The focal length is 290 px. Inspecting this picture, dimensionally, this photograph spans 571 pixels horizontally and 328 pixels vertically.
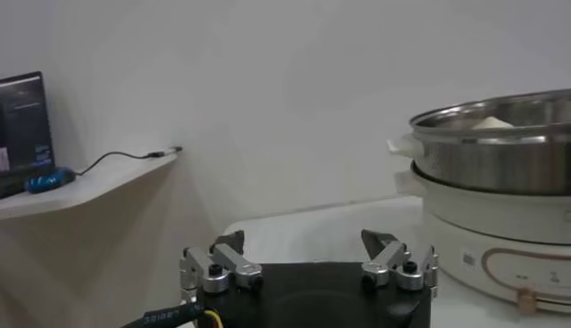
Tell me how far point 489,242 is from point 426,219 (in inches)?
4.28

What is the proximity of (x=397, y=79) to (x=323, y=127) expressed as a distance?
19.8 cm

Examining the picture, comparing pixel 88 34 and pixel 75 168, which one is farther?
pixel 75 168

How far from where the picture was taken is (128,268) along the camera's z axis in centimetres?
84.8

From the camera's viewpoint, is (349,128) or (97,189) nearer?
(97,189)

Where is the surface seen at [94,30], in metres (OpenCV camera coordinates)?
(-0.473, -0.331, 0.705)

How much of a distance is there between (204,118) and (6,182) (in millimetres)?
445

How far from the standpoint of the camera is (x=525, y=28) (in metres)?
0.619

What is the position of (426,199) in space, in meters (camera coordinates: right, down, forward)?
(0.197, 0.046, 0.416)

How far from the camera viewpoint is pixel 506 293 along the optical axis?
13.29 inches

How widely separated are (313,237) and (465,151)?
0.354 meters

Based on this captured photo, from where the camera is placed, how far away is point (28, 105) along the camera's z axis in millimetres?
720

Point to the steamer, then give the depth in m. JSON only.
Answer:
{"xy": [500, 143], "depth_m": 0.299}

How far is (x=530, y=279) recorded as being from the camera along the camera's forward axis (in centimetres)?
31.7

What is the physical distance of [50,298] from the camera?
89.8 centimetres

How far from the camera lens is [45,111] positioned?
0.716m

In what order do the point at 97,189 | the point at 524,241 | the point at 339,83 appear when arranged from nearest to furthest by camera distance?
the point at 524,241
the point at 97,189
the point at 339,83

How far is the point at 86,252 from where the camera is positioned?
2.785 feet
